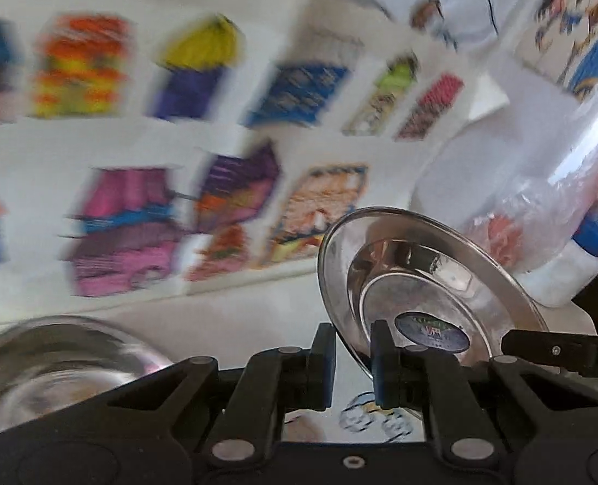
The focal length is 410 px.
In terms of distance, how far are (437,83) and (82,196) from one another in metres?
0.235

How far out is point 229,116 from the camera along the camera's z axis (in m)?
0.201

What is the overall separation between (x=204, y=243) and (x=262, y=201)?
0.155 ft

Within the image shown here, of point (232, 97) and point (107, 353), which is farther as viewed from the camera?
point (107, 353)

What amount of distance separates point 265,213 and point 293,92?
91 millimetres

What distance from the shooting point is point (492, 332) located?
204mm

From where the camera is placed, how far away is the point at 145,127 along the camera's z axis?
18.2cm

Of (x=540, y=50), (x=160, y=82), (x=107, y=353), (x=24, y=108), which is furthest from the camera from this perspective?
(x=540, y=50)

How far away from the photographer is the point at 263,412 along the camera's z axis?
73mm

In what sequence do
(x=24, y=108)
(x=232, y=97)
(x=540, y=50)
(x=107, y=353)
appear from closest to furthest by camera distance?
(x=24, y=108)
(x=232, y=97)
(x=107, y=353)
(x=540, y=50)

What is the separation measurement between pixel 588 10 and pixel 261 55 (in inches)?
12.54

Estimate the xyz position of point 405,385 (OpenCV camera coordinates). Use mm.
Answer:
(27, 38, 100)

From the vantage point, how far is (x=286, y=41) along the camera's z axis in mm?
182

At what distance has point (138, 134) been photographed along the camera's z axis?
18.2 cm

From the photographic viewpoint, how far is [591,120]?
44.9 centimetres

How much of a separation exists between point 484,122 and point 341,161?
0.502 ft

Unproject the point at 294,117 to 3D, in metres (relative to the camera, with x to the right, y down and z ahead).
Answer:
(-0.004, -0.071, 0.224)

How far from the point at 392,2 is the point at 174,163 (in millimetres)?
145

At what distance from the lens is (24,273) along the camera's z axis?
20.4cm

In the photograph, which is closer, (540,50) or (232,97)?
(232,97)

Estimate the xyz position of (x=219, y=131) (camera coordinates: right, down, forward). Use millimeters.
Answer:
(-42, -57, 204)

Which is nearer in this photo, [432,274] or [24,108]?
[24,108]

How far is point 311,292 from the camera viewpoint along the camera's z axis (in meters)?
0.347
